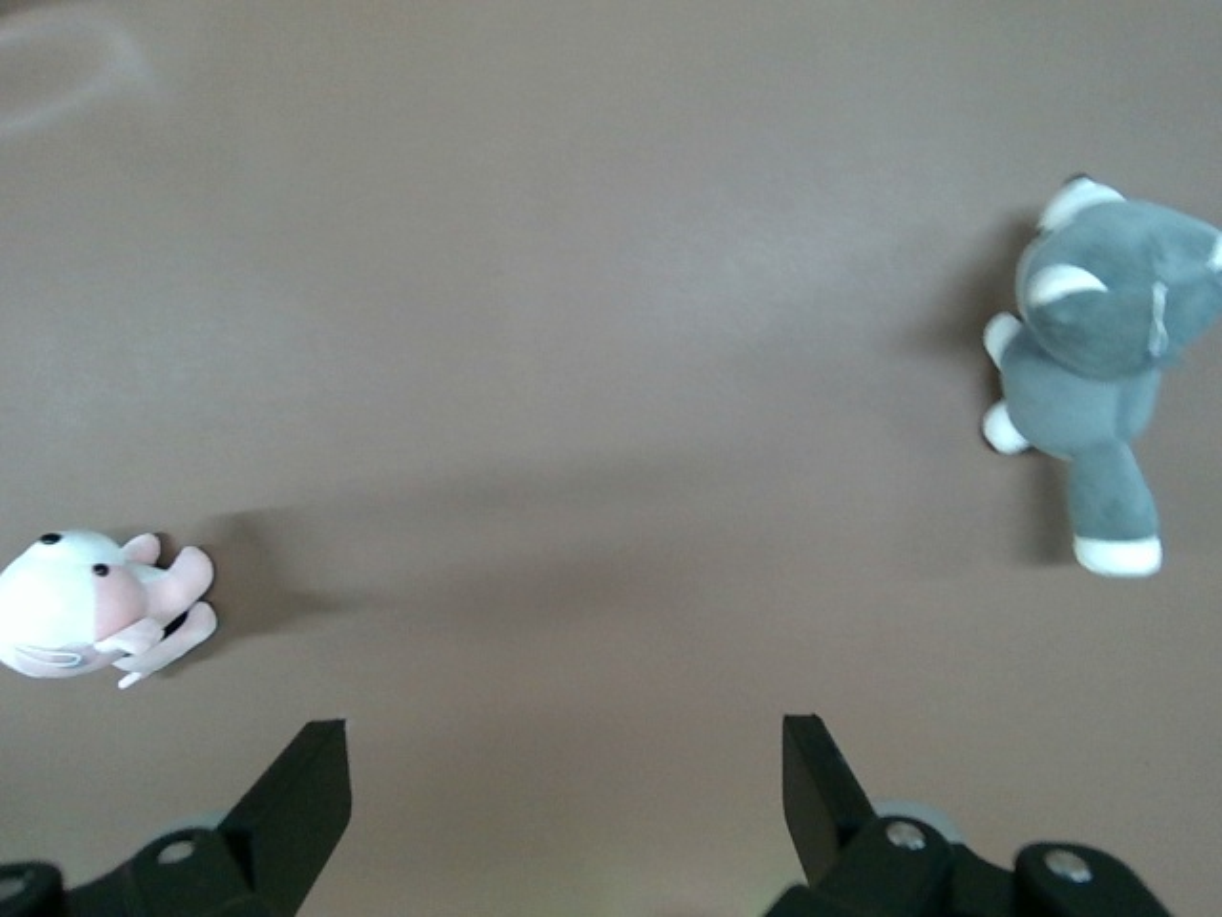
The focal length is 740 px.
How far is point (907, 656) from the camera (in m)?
0.648
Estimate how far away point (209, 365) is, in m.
0.674
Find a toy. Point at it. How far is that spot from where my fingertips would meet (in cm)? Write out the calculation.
Where the fingertips would meet: at (566, 730), depth ~ 16.4 cm
Toy: at (86, 602), depth ~ 56.3 cm
Forward = object depth - fingertip depth = 56.3 - 16.4 = 39.9 cm
Right of the fingertips ~ -39.6 cm
Down from the fingertips ~ 4.9 cm
Total distance = sqrt(forward**2 + right**2 + down**2) = sqrt(39.9**2 + (-39.6)**2 + 4.9**2) = 56.4 cm
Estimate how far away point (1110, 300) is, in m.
0.450
